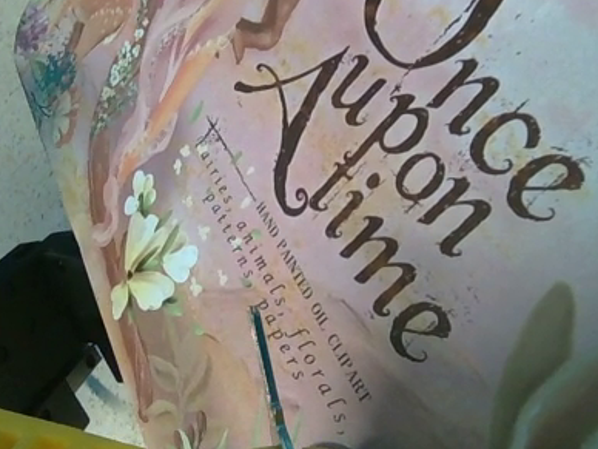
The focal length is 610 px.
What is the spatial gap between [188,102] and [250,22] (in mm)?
24

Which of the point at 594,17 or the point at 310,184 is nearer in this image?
the point at 594,17

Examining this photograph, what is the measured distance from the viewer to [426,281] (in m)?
0.095

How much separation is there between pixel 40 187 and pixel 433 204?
33.4 centimetres

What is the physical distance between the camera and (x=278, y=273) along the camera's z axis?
116 millimetres

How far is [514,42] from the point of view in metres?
0.092

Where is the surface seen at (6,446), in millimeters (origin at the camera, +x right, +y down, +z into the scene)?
(-71, 54, 141)

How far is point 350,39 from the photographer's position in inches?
4.49

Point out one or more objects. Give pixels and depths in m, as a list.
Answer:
- key (275,397): 0.111 m

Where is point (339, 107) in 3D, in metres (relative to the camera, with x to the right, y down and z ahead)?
(0.007, -0.022, 0.113)

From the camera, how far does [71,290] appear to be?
8.58 inches

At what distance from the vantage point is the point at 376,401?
0.097 meters

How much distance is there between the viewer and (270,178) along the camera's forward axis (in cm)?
12.2

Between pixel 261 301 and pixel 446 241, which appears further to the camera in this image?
pixel 261 301

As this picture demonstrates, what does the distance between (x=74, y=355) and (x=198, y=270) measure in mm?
121

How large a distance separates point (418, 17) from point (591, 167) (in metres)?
0.040

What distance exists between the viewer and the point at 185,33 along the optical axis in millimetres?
148

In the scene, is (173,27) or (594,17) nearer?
(594,17)
